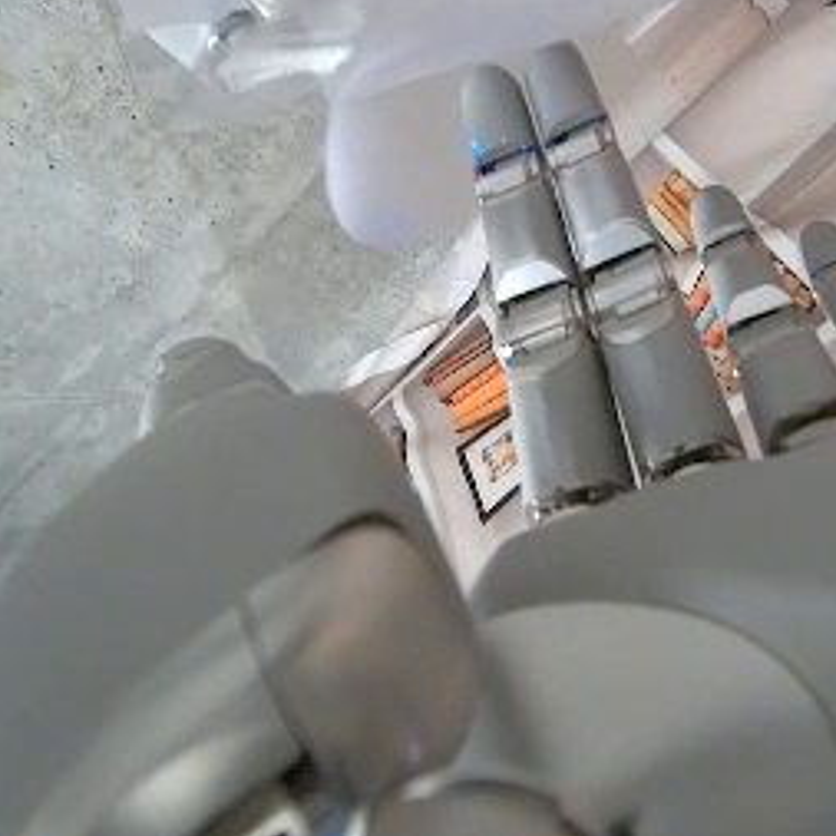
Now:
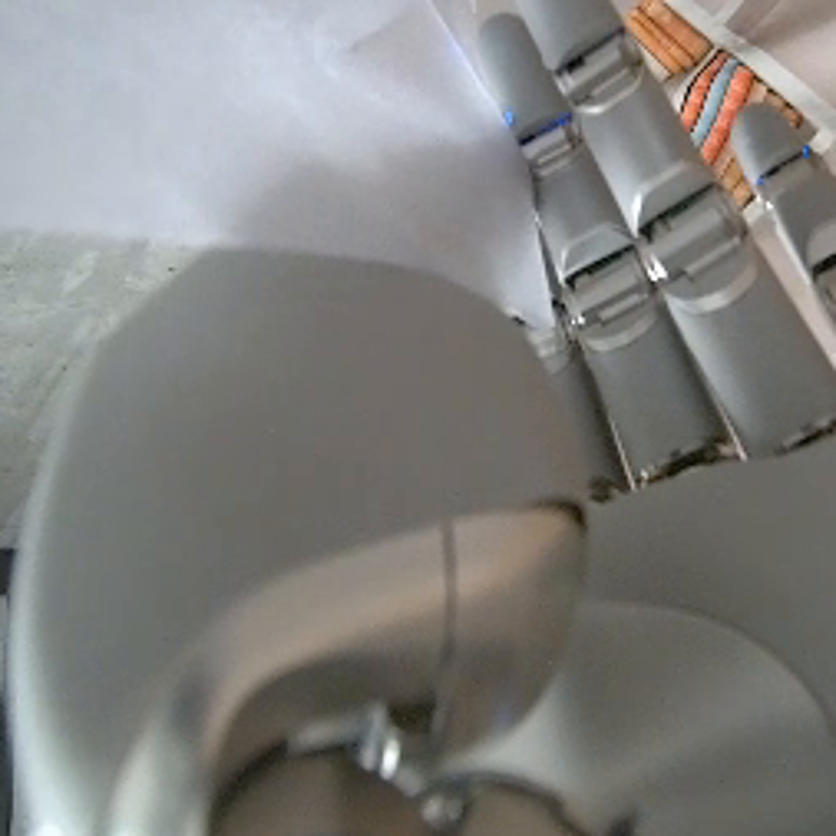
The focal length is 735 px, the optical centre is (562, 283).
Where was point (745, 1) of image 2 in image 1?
[767, 188]
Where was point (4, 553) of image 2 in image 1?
out of view
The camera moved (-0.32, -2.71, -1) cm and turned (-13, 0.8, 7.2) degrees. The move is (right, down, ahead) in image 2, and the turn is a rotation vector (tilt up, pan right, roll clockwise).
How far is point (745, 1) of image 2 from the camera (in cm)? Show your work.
Match in image 1: (767, 188)
Lens distortion: small, but non-square pixels can throw off triangulation
Depth by eye ≈ 71.6 cm
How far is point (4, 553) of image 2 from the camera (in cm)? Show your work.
Match in image 1: out of view, so can't triangulate
Depth by eye ≈ 122.6 cm
